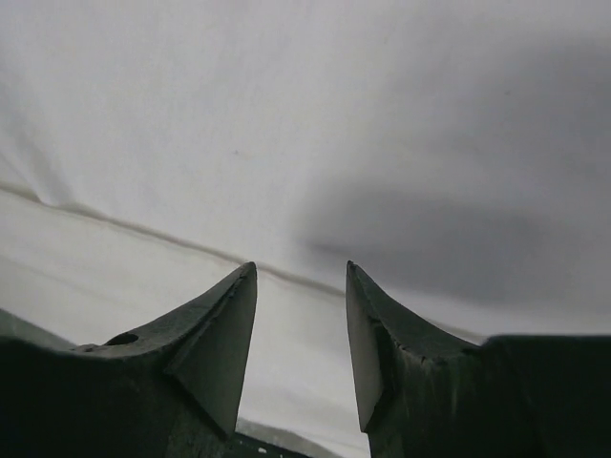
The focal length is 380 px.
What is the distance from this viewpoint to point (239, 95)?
0.153 metres

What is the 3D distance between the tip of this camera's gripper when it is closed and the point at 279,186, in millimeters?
42

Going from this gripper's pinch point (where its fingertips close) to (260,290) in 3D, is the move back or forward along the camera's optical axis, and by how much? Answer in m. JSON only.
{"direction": "forward", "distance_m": 0.043}

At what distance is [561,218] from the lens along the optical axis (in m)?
0.145

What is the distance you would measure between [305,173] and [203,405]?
0.104 metres

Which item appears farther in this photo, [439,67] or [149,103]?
[149,103]

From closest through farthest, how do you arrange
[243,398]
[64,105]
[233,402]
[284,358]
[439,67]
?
[233,402] < [439,67] < [64,105] < [284,358] < [243,398]

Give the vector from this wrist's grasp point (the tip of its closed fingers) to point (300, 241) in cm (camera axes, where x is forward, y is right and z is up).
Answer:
(2.7, -0.1, 1.2)

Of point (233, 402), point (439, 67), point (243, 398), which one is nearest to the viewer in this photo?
point (233, 402)

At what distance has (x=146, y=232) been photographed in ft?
0.641

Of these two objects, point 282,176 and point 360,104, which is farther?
point 282,176

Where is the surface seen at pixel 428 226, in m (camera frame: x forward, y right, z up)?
(0.159, 0.049, 0.000)

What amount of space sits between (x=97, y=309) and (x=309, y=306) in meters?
0.140

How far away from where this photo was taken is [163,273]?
205mm

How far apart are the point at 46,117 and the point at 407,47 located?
0.558ft

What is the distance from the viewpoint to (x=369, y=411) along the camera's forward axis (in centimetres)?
8.5

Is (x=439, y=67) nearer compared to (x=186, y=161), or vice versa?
(x=439, y=67)

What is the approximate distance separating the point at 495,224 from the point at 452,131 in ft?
0.142

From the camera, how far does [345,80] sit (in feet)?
0.457

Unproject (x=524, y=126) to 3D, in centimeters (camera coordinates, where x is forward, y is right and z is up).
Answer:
(13.4, 7.6, 3.6)

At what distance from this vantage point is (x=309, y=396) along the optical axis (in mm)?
216

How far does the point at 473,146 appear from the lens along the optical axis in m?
0.141

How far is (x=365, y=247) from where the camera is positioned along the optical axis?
17.0 cm

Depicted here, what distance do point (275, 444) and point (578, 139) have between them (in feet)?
0.789

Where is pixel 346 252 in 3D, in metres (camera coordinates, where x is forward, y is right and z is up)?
(0.173, 0.015, -0.012)

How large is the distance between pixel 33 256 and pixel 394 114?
0.734 ft

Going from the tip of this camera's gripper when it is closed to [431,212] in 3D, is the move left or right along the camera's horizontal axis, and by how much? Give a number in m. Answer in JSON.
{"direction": "right", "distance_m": 0.055}
